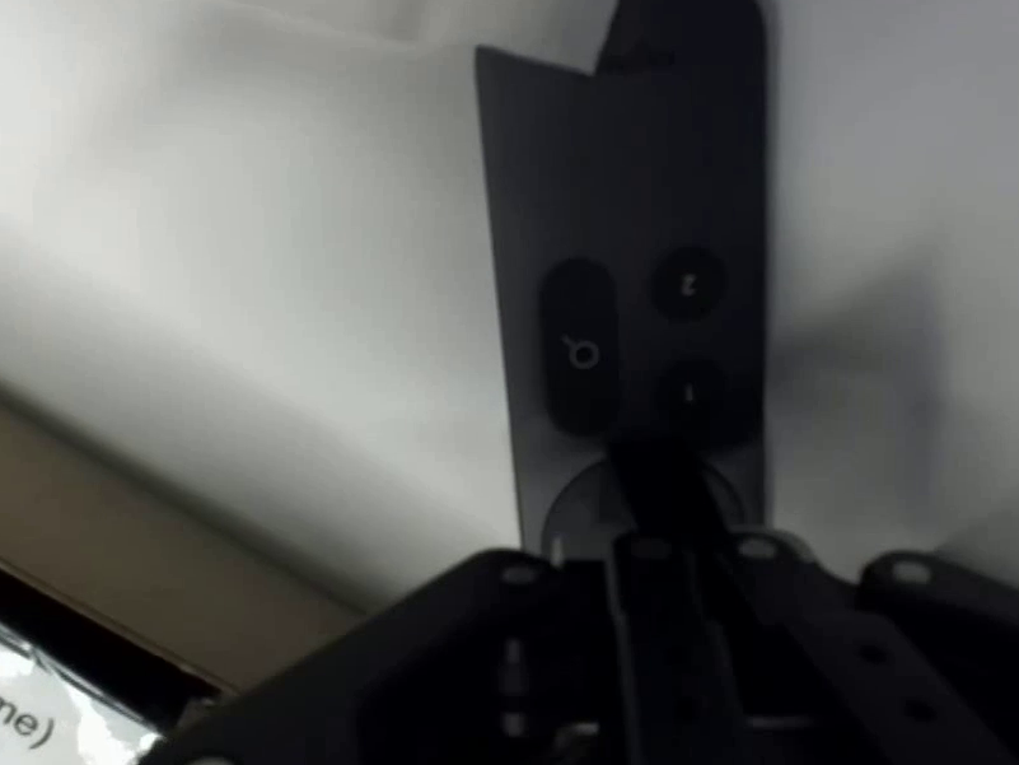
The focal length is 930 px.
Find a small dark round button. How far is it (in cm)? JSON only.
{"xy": [691, 278], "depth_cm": 15.8}
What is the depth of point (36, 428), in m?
0.169
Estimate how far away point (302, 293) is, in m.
0.163
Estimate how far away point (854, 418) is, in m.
0.175
